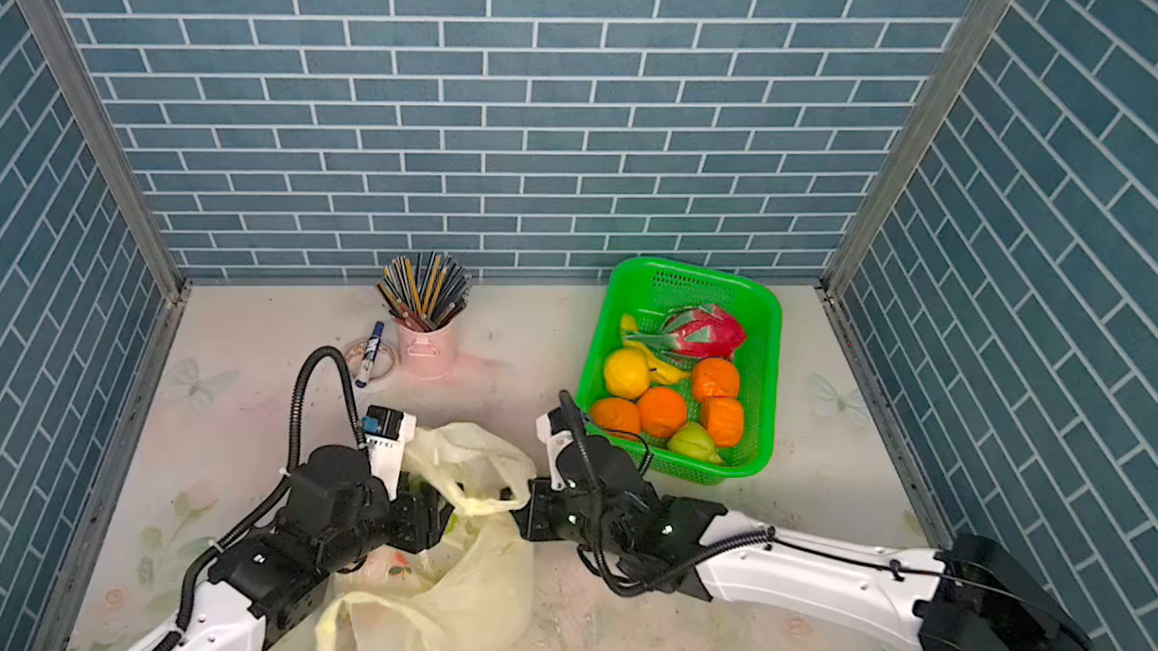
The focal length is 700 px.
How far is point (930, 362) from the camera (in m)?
1.02
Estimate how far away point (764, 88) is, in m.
0.99
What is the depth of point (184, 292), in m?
1.24
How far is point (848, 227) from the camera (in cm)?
119.1
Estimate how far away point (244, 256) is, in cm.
123.4
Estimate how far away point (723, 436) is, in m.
0.97
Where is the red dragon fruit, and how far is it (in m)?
(697, 331), 1.065 m
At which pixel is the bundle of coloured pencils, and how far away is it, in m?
(426, 292), 1.056 m
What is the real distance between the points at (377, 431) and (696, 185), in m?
0.70
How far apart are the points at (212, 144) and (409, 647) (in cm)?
77.7
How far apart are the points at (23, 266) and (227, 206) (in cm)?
34.8
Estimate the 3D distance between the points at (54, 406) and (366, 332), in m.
0.45
